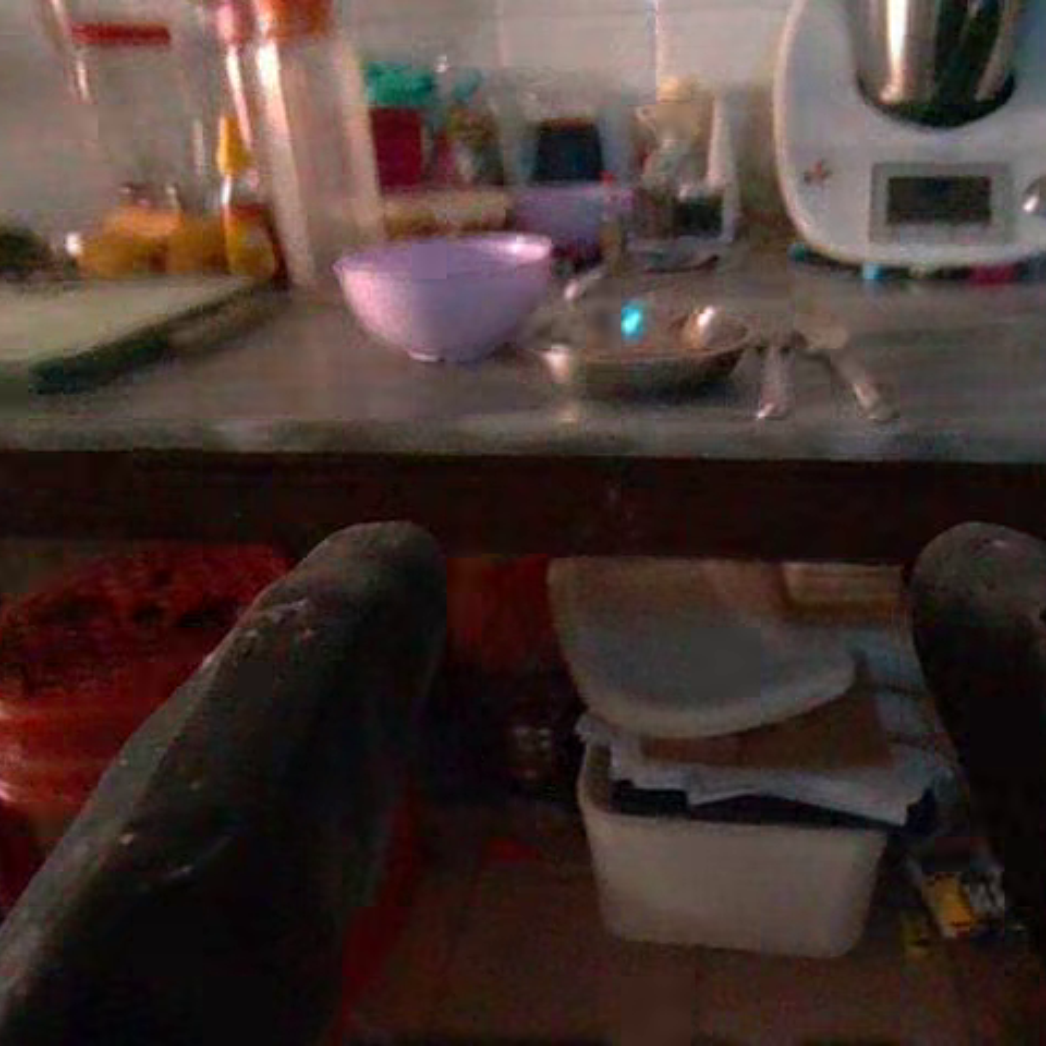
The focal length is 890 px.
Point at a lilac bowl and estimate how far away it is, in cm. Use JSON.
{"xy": [443, 299], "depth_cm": 55.7}
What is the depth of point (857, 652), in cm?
97.5
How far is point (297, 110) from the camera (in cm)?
72.1
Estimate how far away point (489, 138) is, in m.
1.033
